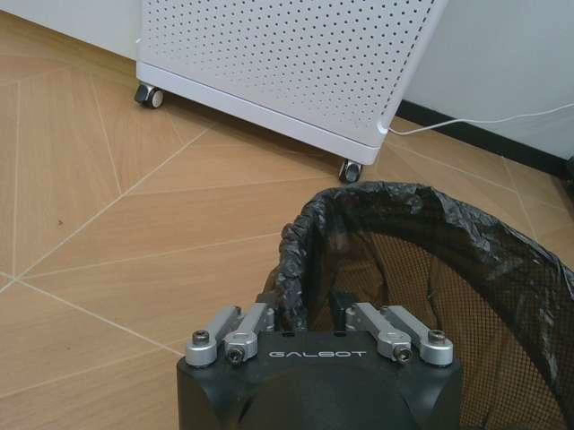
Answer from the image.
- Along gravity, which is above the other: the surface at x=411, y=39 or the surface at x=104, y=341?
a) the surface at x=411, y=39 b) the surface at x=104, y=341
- a
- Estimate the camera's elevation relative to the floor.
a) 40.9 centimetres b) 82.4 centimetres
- a
